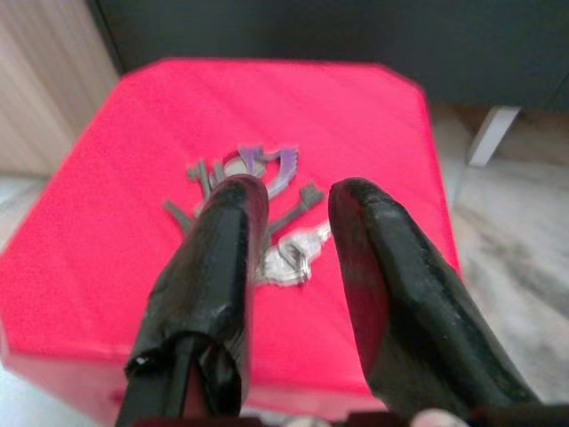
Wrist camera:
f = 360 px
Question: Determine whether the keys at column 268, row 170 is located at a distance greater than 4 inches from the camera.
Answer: Yes

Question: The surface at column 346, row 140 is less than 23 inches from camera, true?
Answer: Yes

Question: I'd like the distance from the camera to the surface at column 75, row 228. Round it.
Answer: 9 inches

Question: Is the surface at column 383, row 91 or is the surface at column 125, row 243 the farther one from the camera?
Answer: The surface at column 383, row 91

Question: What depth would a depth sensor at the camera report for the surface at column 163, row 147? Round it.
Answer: 11 inches

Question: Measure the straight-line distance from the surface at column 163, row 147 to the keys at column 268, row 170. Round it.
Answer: 3 inches

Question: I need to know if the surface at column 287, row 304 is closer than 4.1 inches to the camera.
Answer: No

